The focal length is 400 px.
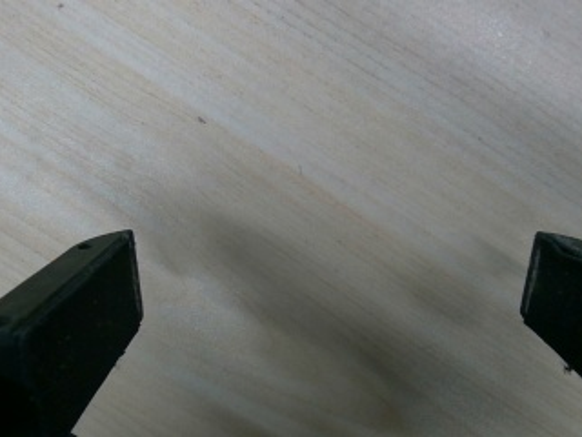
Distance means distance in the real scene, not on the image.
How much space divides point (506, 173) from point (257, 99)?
0.07m

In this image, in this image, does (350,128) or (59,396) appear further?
(350,128)

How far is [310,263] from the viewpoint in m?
0.11

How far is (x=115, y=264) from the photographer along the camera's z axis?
3.03 inches

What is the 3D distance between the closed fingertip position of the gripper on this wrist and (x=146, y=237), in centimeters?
5.2

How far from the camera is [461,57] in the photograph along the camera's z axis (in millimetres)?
99

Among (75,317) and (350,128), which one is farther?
(350,128)

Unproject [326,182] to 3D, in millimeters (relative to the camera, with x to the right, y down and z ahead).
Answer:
(10, -10, 107)

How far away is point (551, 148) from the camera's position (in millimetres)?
101

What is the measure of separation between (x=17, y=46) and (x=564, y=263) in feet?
0.47

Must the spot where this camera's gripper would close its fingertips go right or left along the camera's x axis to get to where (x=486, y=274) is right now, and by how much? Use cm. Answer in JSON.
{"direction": "right", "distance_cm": 4.3}

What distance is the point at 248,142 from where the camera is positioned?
0.11 meters

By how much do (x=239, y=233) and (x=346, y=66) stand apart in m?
0.05

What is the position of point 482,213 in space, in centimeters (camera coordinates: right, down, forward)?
(5.1, -0.1, 10.5)

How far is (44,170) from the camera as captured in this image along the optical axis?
113mm

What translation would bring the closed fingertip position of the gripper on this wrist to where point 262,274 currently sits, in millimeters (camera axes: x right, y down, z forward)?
(-18, 9, 0)

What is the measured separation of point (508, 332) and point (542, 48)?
76 millimetres

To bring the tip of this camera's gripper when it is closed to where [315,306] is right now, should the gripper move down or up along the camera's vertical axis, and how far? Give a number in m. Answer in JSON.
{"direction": "down", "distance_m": 0.019}

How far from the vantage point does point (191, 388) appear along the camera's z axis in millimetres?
120

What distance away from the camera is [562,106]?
0.325ft

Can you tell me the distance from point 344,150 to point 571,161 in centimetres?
5.9

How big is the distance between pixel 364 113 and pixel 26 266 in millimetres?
108

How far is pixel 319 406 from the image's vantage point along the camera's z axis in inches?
4.65

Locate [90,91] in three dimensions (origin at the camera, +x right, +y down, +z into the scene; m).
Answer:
(-0.055, -0.035, 0.108)

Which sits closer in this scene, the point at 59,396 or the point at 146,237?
the point at 59,396
